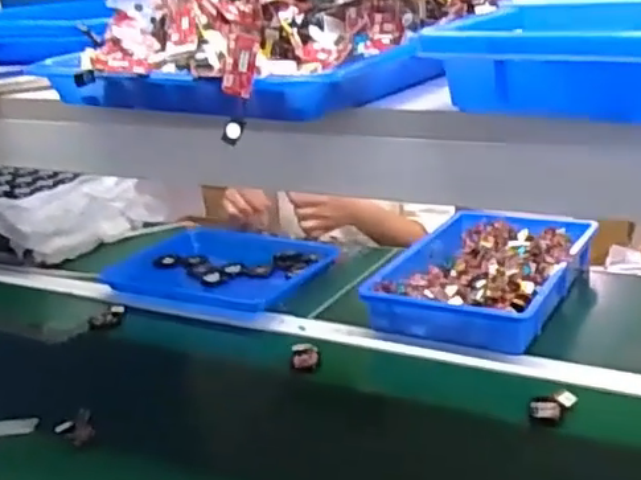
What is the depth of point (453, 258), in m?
1.139
